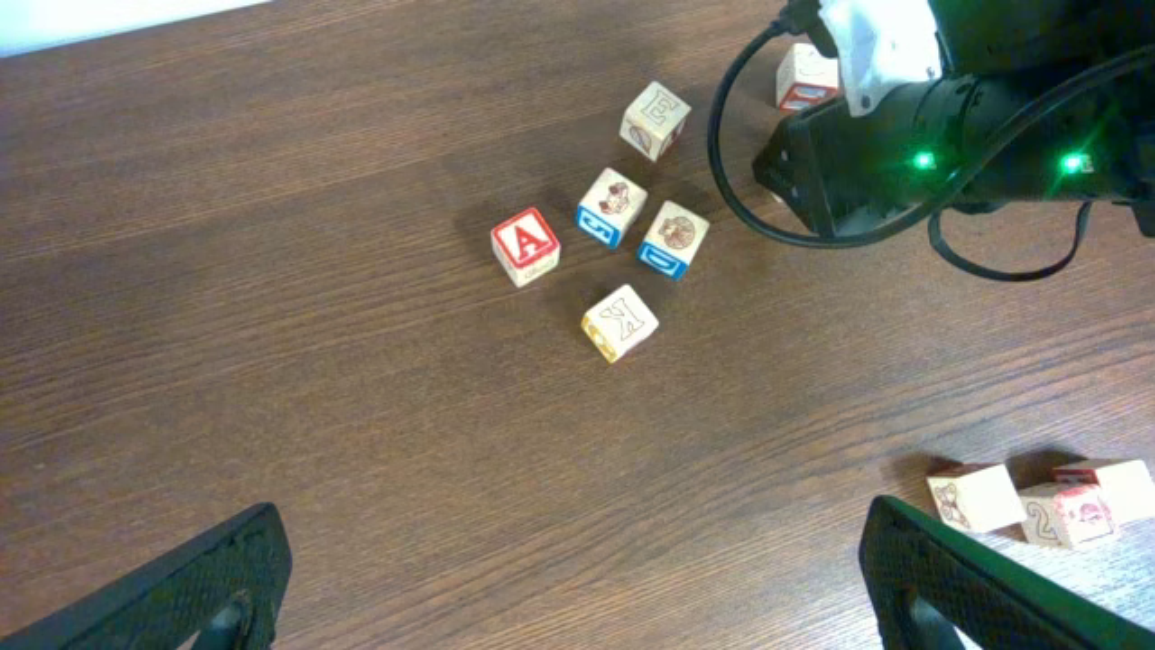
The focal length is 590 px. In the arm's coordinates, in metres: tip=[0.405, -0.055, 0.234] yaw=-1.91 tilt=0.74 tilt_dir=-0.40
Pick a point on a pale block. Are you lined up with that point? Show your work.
Pale block: pixel (619, 324)
Spot straight below the gripper: (552, 505)
Error right in the image ≈ 0.035 m
Error up in the image ≈ 0.099 m
Image right, in the arm's axes = (cos(yaw), sin(yaw)) = (cos(-1.91), sin(-1.91)) = (-0.333, -0.943)
Image up, in the arm's axes = (-sin(yaw), cos(yaw)) = (0.943, -0.333)
Move = error right · image right + error up · image up = 0.035 · (-0.333, -0.943) + 0.099 · (0.943, -0.333) = (0.082, -0.066) m
New position = tip + move = (0.405, -0.055) + (0.082, -0.066) = (0.487, -0.121) m
Length of the move = √(0.082² + (-0.066)²) = 0.105 m
Lined up (within 0.02 m)? 0.105 ≥ 0.02, so no
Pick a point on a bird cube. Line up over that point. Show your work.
Bird cube: pixel (610, 204)
Spot straight below the gripper: (552, 505)
Error right in the image ≈ 0.030 m
Error up in the image ≈ 0.173 m
Image right, in the arm's axes = (cos(yaw), sin(yaw)) = (cos(-1.91), sin(-1.91)) = (-0.333, -0.943)
Image up, in the arm's axes = (-sin(yaw), cos(yaw)) = (0.943, -0.333)
Move = error right · image right + error up · image up = 0.030 · (-0.333, -0.943) + 0.173 · (0.943, -0.333) = (0.153, -0.086) m
New position = tip + move = (0.405, -0.055) + (0.153, -0.086) = (0.558, -0.141) m
Length of the move = √(0.153² + (-0.086)²) = 0.176 m
Lined up already (within 0.02 m)? 0.176 ≥ 0.02, so no
